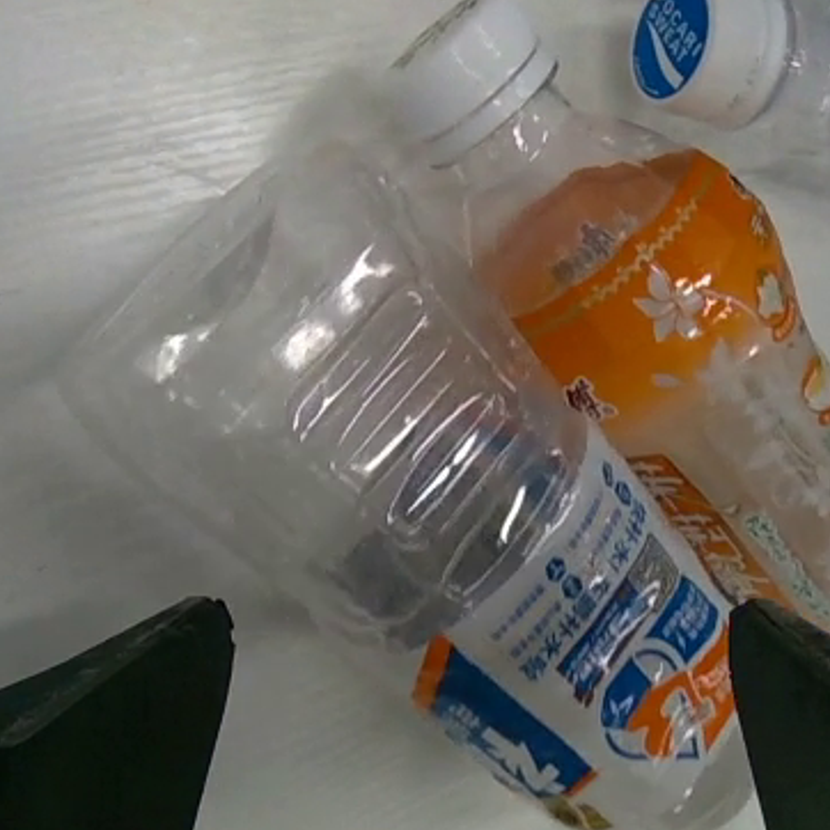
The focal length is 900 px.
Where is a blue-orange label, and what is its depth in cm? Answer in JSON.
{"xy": [606, 611], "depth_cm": 16.8}
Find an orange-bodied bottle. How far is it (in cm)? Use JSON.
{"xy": [741, 418], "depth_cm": 19.0}
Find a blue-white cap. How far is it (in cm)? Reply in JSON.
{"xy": [714, 47], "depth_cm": 19.8}
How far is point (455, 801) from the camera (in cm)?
23.3
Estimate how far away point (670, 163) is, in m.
0.18
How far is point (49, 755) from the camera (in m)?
0.09
